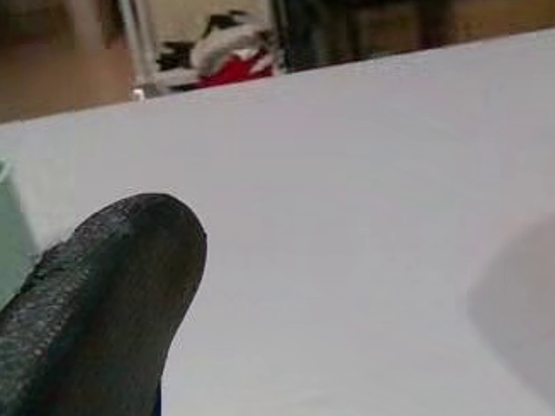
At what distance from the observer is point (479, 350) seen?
1.021 ft

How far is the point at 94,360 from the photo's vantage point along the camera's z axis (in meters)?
0.07

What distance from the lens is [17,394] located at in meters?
0.06

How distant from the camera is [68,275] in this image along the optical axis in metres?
0.07

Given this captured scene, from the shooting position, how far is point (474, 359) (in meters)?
0.31

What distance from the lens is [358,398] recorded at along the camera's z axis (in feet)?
0.99

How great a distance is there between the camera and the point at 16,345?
0.07m

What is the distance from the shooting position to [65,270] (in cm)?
7.5

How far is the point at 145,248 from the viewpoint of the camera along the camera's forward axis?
8.2cm

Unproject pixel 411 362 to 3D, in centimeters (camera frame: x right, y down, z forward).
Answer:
(6.1, 7.0, 31.4)
